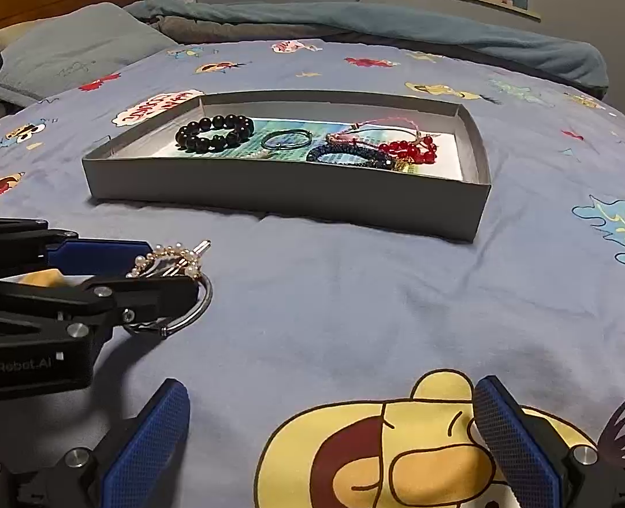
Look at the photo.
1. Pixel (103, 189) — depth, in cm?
24.6
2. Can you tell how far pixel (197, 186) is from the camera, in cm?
21.8
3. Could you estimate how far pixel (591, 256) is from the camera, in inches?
7.0
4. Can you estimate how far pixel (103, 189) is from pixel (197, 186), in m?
0.098
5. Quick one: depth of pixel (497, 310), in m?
0.141
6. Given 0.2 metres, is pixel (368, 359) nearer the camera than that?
yes
